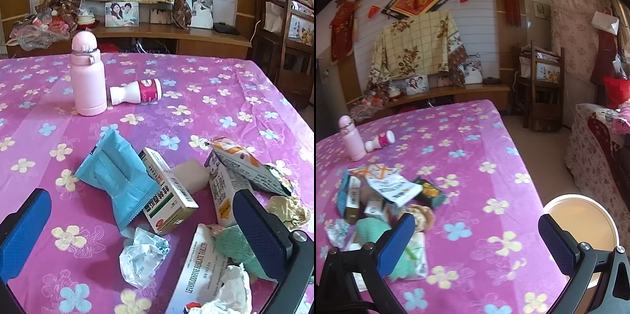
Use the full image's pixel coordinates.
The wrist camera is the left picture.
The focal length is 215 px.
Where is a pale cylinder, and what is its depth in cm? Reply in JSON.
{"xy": [190, 173], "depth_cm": 27.4}
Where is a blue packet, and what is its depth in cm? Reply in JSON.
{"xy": [120, 176], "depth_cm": 24.9}
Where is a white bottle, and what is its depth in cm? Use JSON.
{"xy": [137, 92], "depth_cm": 44.5}
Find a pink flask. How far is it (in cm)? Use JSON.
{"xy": [88, 75], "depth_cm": 37.7}
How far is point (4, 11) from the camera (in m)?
1.424
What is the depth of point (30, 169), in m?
0.310
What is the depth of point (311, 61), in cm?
115.1
